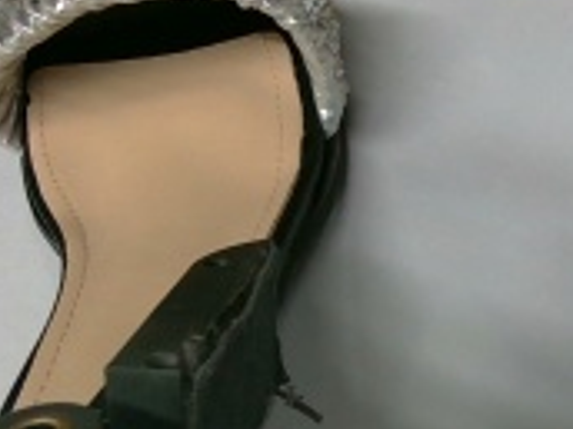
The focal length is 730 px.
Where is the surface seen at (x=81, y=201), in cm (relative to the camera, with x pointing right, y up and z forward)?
(-4.8, 0.3, 18.7)

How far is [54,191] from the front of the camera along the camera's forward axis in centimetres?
19.3

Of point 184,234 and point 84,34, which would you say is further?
point 84,34

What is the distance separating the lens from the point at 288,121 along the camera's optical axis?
0.17m

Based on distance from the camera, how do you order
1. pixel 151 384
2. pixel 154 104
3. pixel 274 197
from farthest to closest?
pixel 154 104, pixel 274 197, pixel 151 384

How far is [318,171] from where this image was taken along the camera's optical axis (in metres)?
0.17

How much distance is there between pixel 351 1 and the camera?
0.689 ft

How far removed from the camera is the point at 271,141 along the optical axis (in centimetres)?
17.4

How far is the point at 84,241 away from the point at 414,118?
0.276 ft

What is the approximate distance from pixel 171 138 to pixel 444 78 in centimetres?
7.1

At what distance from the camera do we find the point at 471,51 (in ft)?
0.61

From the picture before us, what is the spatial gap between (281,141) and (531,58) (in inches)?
2.66

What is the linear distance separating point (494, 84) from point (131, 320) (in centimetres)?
10.4

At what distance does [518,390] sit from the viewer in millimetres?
144

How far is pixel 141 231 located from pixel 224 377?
0.10 meters

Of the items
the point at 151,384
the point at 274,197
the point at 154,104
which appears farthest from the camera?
the point at 154,104

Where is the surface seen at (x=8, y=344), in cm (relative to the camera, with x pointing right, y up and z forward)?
(-6.9, -3.3, 19.7)

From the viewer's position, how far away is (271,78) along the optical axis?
184mm

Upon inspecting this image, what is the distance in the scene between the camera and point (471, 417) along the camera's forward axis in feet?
0.48

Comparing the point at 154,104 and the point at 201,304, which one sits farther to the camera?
the point at 154,104

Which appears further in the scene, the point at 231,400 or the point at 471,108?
the point at 471,108

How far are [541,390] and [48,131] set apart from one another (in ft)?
0.47

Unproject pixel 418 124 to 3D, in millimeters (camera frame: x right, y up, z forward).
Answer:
(34, 23, 183)
